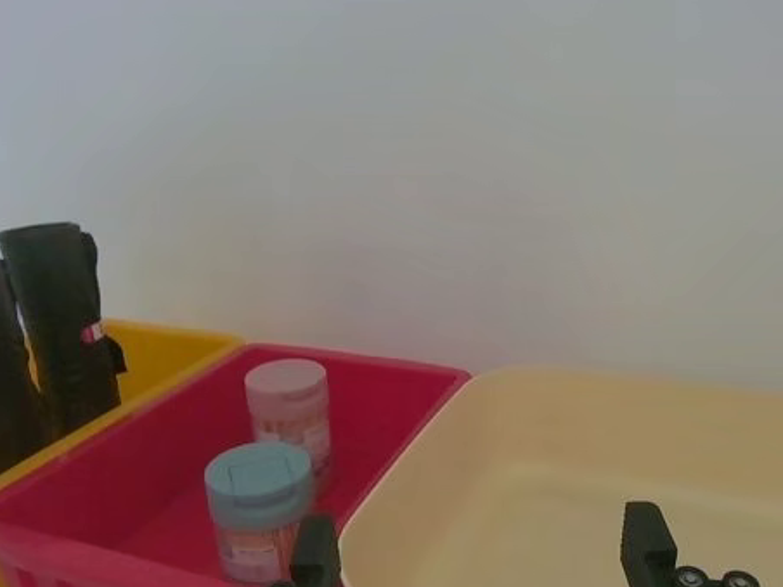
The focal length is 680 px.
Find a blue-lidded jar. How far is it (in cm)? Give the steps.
Location: (258, 483)
Edge pixels: (214, 520), (310, 505)
Apparent span = sqrt((310 - 214)^2 + (520 - 505)^2) = 97 px
True span ≈ 4.3 cm
Distance = focal length * true span / apparent span = 680 * 4.3 / 97 = 30.1 cm
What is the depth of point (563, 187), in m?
0.459
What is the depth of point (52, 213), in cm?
60.2
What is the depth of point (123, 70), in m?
0.524
